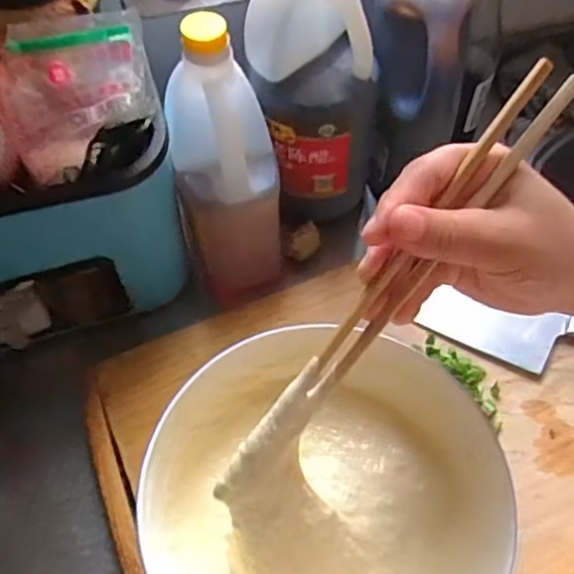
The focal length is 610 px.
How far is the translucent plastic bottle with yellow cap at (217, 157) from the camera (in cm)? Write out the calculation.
Endpoints: (181, 18), (259, 287)
True span: about 24.1 cm
Apparent span = sqrt((259 - 181)^2 + (287 - 18)^2) = 280 px
Distance = focal length * true span / apparent span = 610 * 24.1 / 280 = 52.5 cm
